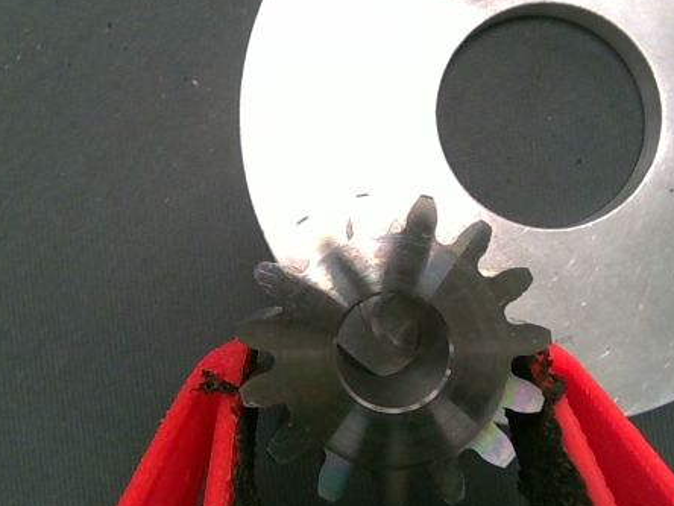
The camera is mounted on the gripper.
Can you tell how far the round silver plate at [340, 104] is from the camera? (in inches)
5.2 inches
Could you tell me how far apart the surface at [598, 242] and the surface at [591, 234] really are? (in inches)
0.1 inches
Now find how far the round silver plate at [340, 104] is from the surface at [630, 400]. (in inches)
3.8 inches
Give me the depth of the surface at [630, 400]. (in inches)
5.4 inches
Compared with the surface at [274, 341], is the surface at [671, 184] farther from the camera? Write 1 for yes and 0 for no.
1
